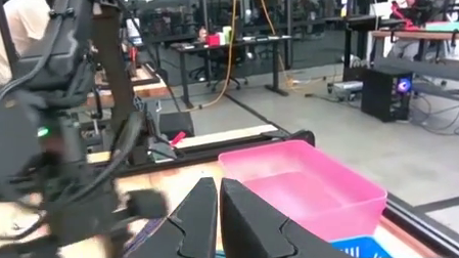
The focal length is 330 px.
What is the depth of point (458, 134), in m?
2.872
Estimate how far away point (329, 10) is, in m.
4.839
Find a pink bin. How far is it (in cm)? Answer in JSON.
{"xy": [337, 211], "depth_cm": 45.3}
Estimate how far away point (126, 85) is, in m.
0.680
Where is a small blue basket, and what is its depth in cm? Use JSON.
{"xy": [360, 247], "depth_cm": 40.7}
